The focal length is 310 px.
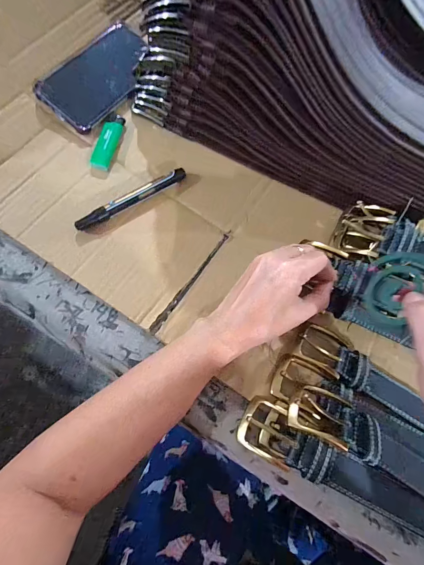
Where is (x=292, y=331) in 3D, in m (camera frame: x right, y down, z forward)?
(0.087, 0.053, 0.329)

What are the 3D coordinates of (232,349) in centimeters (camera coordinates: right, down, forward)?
(1.7, 5.8, 26.5)

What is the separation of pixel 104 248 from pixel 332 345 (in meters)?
0.270

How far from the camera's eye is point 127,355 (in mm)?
309

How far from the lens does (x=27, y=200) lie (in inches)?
13.84

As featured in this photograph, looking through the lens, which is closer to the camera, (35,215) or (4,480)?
(4,480)

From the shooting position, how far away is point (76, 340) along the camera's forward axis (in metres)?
0.313

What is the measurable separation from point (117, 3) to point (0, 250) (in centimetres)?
37.5

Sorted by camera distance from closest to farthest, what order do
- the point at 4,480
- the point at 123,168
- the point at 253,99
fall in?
the point at 4,480
the point at 253,99
the point at 123,168

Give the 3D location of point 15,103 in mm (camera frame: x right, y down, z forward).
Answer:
(-240, -219, 375)

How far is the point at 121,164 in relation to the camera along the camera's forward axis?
15.21 inches

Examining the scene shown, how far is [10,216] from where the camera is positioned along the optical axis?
1.125 ft

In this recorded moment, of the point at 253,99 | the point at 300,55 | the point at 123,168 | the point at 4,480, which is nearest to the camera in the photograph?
the point at 4,480

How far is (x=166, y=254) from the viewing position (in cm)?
34.9

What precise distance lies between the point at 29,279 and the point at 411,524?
1.414 feet

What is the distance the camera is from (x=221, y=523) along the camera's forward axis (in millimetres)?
357

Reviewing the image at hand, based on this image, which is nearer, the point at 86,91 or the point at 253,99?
the point at 253,99

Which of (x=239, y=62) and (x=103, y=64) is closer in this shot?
(x=239, y=62)

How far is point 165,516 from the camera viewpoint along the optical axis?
35.8 cm

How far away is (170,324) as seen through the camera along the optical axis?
1.040 feet

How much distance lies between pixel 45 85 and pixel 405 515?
592mm

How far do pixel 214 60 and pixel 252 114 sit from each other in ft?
0.225

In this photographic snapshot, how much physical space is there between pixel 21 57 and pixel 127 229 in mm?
253
